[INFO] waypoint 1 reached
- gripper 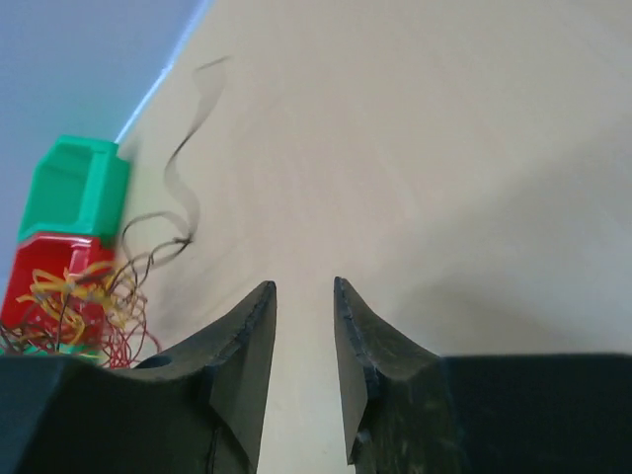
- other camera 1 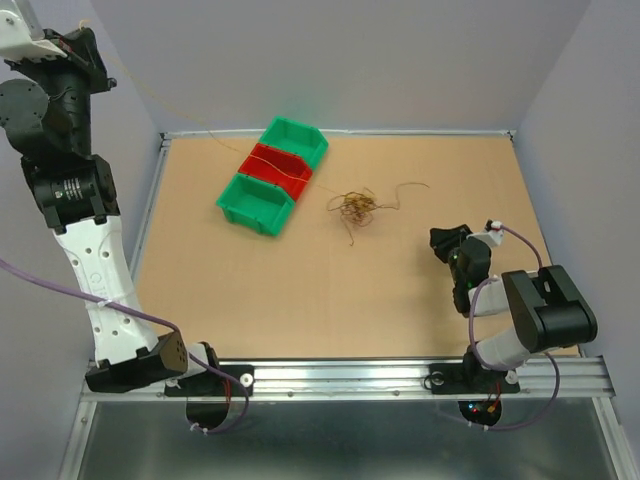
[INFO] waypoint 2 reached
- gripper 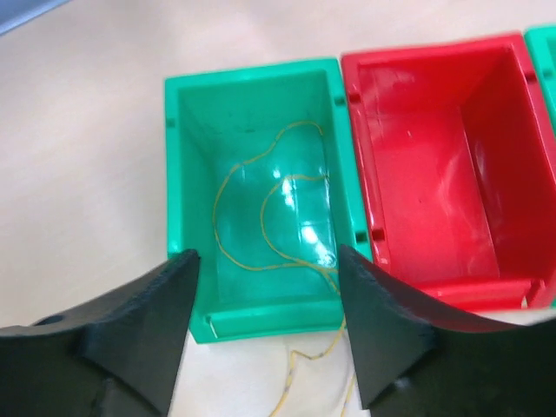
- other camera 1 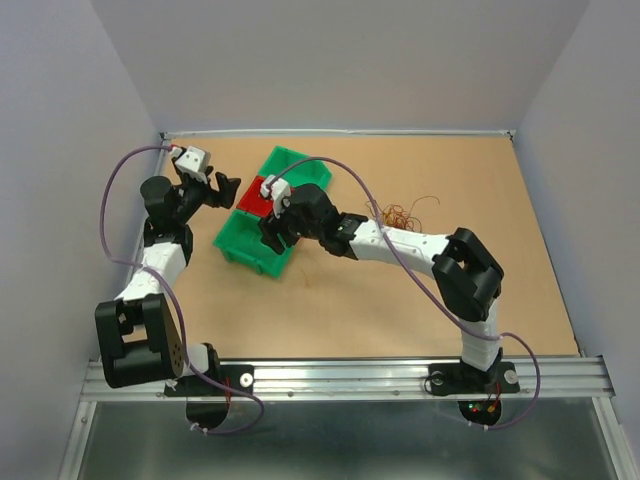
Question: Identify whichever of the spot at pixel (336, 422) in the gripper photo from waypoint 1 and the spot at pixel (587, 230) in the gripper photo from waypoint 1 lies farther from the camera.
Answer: The spot at pixel (336, 422) in the gripper photo from waypoint 1.

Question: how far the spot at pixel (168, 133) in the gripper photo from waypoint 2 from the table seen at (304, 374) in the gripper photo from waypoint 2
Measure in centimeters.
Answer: About 20.0cm.

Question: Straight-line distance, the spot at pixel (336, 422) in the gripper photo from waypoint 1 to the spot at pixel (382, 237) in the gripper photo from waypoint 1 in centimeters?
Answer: About 9.5cm.

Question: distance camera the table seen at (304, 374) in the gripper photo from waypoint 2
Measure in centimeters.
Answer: About 25.8cm.

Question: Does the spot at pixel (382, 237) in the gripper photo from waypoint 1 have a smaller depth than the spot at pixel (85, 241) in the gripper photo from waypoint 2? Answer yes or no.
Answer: Yes.

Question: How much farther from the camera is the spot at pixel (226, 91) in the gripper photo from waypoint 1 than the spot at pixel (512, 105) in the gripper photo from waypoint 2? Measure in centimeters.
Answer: 13.7cm.

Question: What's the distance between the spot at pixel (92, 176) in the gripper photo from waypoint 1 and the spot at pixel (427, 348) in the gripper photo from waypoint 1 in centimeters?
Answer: About 45.7cm.

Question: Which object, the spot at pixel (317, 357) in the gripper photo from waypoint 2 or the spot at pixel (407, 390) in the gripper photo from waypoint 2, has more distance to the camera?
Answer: The spot at pixel (317, 357) in the gripper photo from waypoint 2.

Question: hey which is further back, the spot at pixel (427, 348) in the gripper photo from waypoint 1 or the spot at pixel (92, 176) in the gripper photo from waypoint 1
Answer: The spot at pixel (92, 176) in the gripper photo from waypoint 1.

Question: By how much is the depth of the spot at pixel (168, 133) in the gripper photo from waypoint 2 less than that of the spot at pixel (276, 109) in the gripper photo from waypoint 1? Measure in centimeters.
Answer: 7.1cm.

